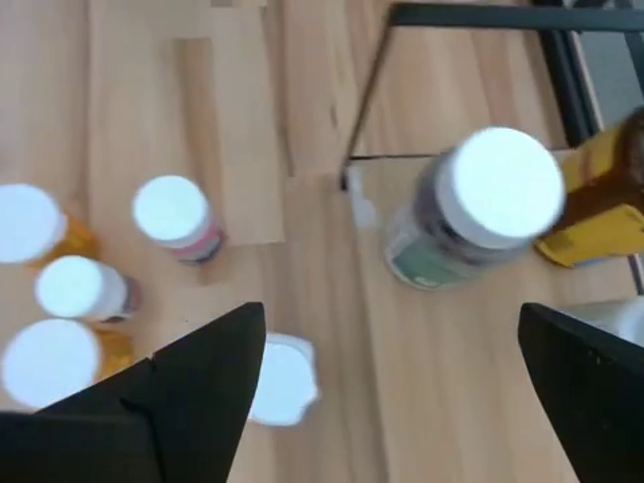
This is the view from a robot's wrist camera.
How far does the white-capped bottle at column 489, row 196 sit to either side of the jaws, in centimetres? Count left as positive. -4.2
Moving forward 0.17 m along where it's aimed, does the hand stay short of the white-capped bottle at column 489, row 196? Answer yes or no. No.
